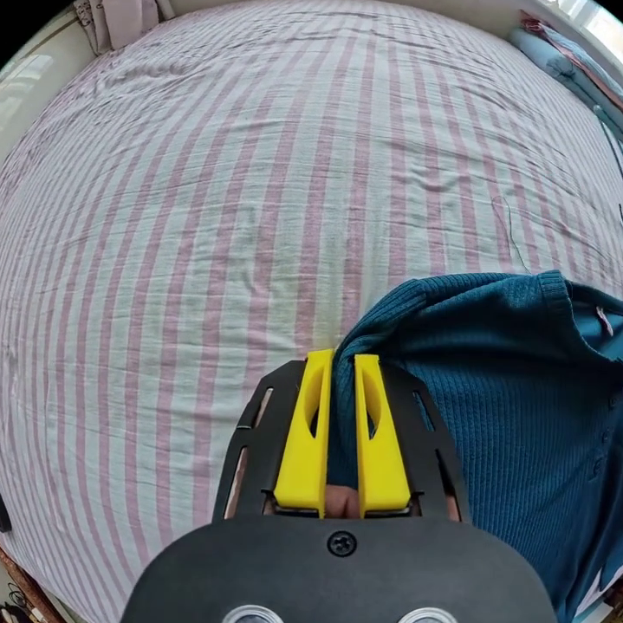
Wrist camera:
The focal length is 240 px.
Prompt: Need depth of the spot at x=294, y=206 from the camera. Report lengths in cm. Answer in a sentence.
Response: From the lens, the spot at x=294, y=206 is about 25.0 centimeters away.

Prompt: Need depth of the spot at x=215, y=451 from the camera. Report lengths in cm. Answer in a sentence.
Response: From the lens, the spot at x=215, y=451 is about 19.5 centimeters away.

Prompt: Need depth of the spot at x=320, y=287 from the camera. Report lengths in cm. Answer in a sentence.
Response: From the lens, the spot at x=320, y=287 is about 22.9 centimeters away.

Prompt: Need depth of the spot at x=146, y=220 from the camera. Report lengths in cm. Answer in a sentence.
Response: From the lens, the spot at x=146, y=220 is about 25.7 centimeters away.

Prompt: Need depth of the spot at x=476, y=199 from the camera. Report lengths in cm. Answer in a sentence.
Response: From the lens, the spot at x=476, y=199 is about 25.1 centimeters away.

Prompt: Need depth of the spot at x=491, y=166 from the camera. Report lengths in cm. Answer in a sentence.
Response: From the lens, the spot at x=491, y=166 is about 26.1 centimeters away.

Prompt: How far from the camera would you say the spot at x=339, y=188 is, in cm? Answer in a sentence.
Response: The depth of the spot at x=339, y=188 is 25.5 centimeters.

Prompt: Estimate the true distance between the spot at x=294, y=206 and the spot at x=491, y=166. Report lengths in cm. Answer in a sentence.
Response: The spot at x=491, y=166 lies at a distance from the spot at x=294, y=206 of about 28.6 centimeters.

